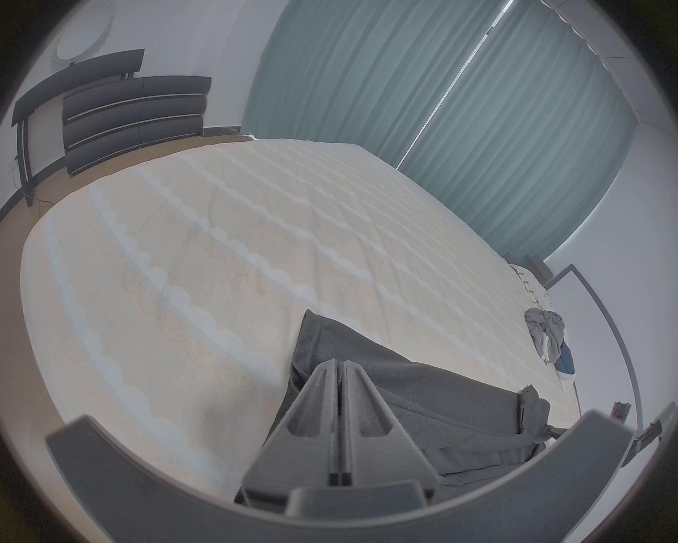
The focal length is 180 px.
**Question:** Does the camera see the point at <484, 170> at a greater distance than the point at <289, 163>? (Y/N)
**Answer:** Y.

**Question:** How much distance separates the camera from the point at <424, 344>? Measure in inches.
**Answer:** 8.2 inches.

**Question:** What distance separates the point at <276, 251> from the camera? Measure in inches.
**Answer:** 7.7 inches.

**Question:** Give me the range from the camera to the point at <262, 387>. Measure in inches.
**Answer:** 4.3 inches.

**Question:** How much is the distance from the point at <484, 170> to the point at <262, 387>? Measure in inches.
**Answer:** 70.7 inches.

**Question:** Depth estimate for the point at <364, 287>, please. Measure in inches.
**Answer:** 8.8 inches.

**Question:** How far are the point at <364, 287> and the point at <424, 344> from each other? Measure in inches.
**Answer:** 4.2 inches.

**Question:** what is distance of the point at <210, 194> to the camera
Measure in inches.
**Answer:** 8.2 inches.

